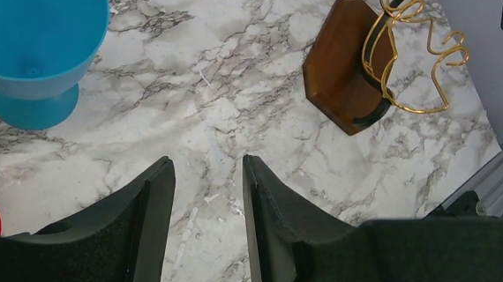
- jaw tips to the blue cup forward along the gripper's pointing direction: 12.2cm.
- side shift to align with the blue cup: Left: 12.6cm.
